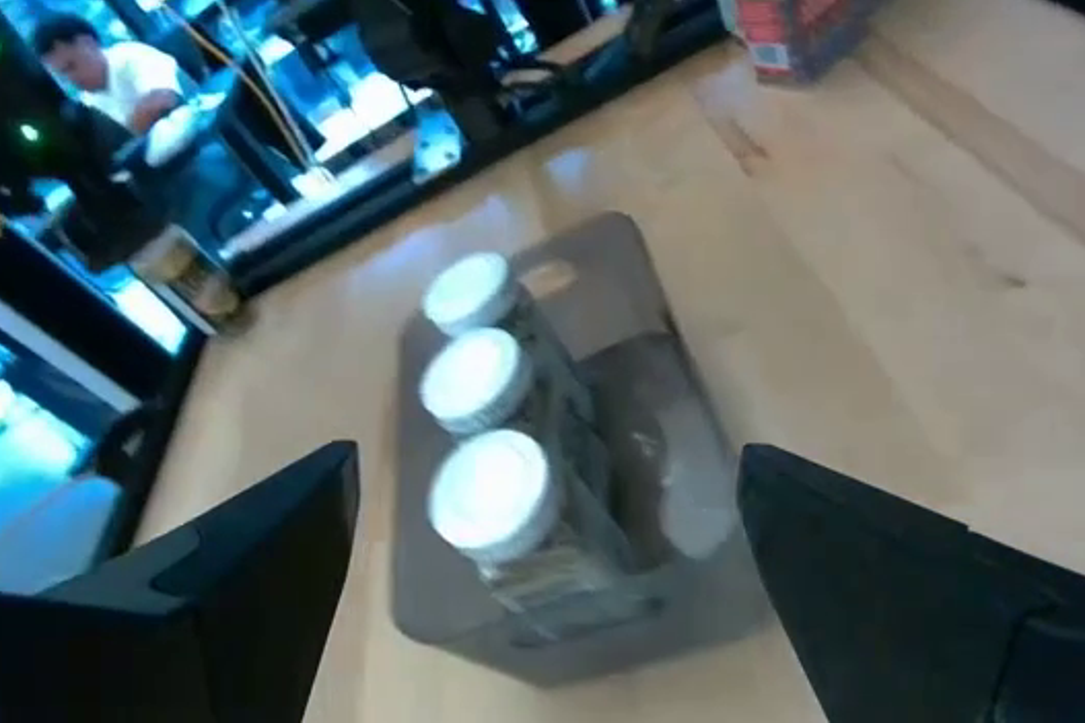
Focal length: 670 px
Operator: Judging by the image, how wide do you think the lid located at column 493, row 503 is?
Options: 4.3 cm | 0.9 cm | 2.0 cm
Robot: 4.3 cm
Operator: Range to the lid located at column 493, row 503?
Options: 22.0 cm | 5.0 cm | 45.9 cm | 10.5 cm
Robot: 22.0 cm
